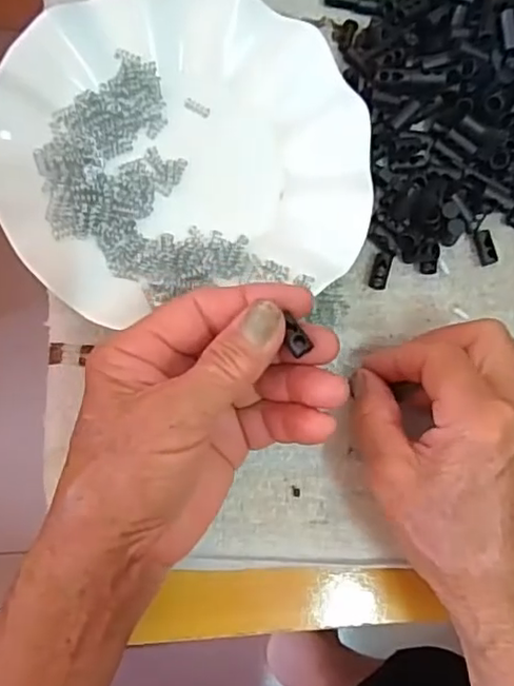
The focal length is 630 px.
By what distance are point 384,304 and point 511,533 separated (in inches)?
5.33

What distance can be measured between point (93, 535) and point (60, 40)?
0.243 m

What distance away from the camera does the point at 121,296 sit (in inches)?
12.05

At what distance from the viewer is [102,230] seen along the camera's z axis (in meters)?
0.315

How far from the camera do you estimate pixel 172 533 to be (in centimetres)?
24.3

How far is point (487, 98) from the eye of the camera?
34.4 cm

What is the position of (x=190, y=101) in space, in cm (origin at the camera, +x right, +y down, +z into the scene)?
(-3.6, -12.6, 34.3)

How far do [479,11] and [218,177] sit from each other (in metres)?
0.159

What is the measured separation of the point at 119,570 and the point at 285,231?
187mm

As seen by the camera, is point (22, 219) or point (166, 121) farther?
point (166, 121)

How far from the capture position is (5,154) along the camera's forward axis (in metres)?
0.306

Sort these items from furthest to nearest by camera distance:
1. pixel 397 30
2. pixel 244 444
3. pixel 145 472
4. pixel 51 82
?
pixel 397 30
pixel 51 82
pixel 244 444
pixel 145 472

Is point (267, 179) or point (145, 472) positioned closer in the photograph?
point (145, 472)

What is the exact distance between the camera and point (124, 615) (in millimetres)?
248

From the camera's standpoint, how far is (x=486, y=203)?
352 millimetres

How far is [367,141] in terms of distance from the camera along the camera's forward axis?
13.27 inches

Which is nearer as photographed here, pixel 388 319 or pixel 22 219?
pixel 22 219

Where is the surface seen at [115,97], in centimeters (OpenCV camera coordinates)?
(-7.3, -12.5, 33.2)

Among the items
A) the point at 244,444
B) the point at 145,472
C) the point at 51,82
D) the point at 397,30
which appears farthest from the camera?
the point at 397,30

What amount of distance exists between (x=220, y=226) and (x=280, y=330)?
4.18 inches

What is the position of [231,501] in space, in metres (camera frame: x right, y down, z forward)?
(-0.013, 0.079, 0.311)

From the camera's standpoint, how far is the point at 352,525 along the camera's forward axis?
1.038 ft

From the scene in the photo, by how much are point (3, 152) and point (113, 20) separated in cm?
9.1
